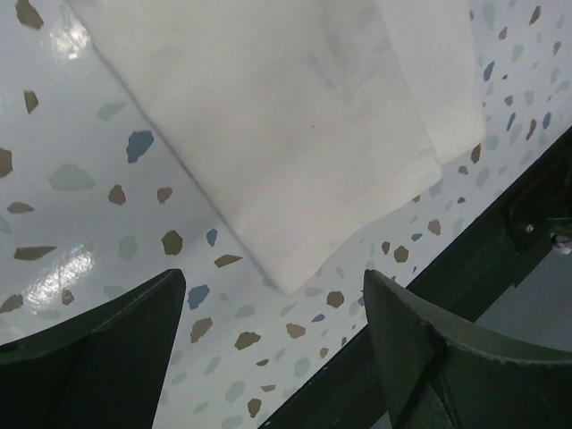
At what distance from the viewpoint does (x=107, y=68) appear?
169 millimetres

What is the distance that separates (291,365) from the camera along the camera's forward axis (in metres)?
0.287

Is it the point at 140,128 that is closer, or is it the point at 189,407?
the point at 140,128

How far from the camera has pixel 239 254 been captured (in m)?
0.233

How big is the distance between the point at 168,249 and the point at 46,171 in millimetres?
75

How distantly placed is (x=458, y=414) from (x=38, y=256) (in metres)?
0.203

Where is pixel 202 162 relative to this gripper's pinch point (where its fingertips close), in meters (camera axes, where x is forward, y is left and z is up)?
(0.055, 0.044, 0.057)

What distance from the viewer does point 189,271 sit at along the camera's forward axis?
0.222 m

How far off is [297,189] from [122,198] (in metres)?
0.107

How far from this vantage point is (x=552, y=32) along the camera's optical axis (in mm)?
297

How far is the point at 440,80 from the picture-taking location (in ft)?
0.856

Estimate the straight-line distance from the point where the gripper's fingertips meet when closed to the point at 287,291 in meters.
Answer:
0.117

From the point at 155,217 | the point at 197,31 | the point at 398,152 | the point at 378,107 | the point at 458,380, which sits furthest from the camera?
the point at 398,152

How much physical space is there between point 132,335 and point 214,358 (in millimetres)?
170

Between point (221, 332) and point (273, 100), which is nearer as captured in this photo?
point (273, 100)

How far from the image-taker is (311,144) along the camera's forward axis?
9.08 inches

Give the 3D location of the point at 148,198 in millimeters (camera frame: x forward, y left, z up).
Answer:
(197, 81, 11)

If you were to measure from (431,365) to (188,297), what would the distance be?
18.0cm

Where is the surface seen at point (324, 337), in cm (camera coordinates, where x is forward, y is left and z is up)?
(29.3, -2.8, -10.1)

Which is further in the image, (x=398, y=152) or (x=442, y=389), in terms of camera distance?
(x=398, y=152)

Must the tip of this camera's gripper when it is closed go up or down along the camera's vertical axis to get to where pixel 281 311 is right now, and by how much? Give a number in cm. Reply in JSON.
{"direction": "down", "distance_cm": 4.7}

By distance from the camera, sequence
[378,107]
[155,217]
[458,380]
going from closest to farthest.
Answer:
[458,380]
[155,217]
[378,107]

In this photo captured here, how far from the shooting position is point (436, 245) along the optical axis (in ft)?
1.044

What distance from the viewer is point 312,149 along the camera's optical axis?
23.2cm

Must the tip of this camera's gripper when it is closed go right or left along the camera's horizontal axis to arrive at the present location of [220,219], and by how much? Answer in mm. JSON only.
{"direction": "left", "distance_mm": 37}

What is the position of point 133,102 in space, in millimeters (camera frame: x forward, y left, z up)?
(178, 82, 59)

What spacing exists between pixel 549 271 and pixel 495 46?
289 mm
